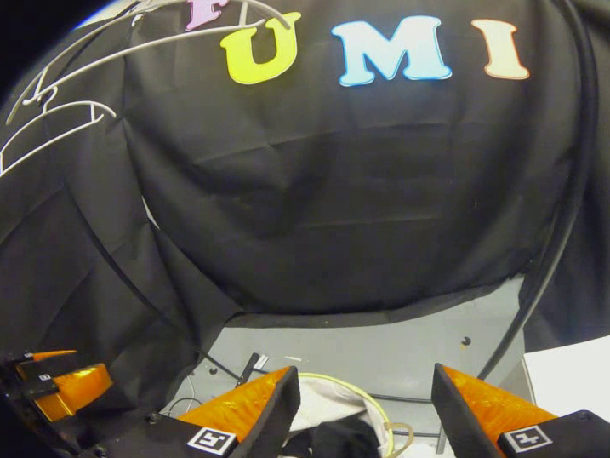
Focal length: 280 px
nearer the camera, the spot at pixel column 173, row 293 or the spot at pixel column 316, row 228 = spot at pixel column 316, row 228
spatial distance the spot at pixel column 173, row 293 to the spot at pixel column 316, row 228 (inches) = 30.8
the spot at pixel column 419, row 265 to the spot at pixel column 330, row 250 dist (inches) = 13.9
range to the spot at pixel column 242, row 306 (inches) = 51.6
the spot at pixel column 408, row 71 depth estimate (inches) = 25.3
